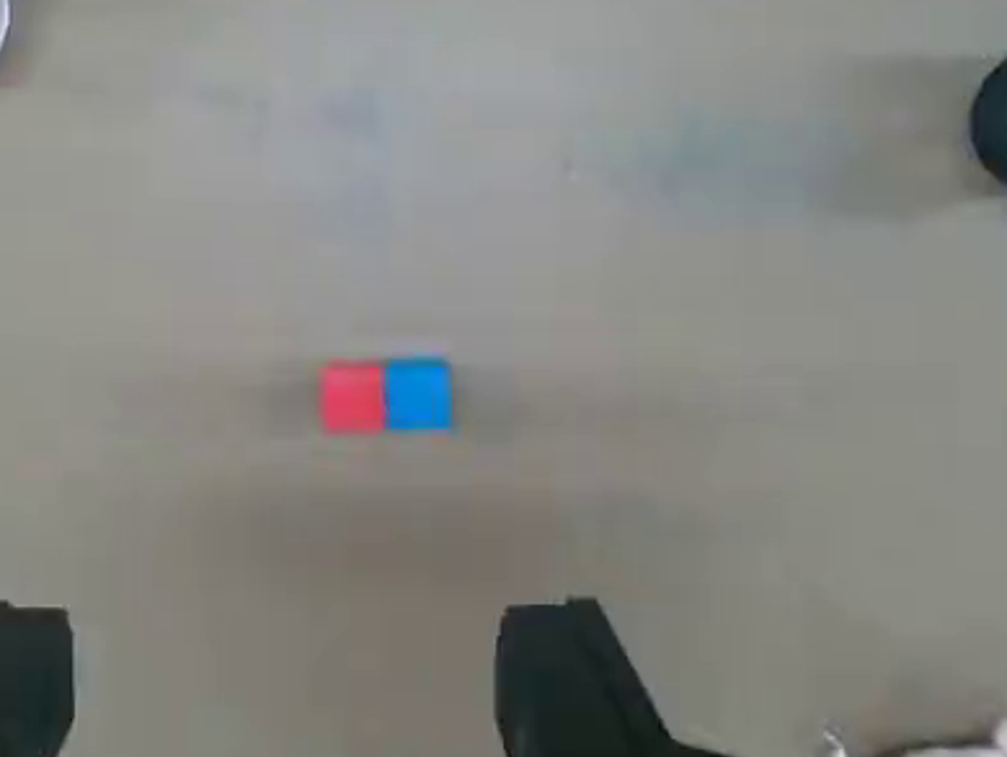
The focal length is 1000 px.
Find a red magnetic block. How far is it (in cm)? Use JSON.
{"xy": [352, 386], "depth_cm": 55.9}
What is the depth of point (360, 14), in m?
0.58
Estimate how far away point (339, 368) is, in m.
0.58
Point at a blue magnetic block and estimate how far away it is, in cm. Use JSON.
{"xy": [414, 383], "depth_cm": 56.0}
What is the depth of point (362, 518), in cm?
60.1
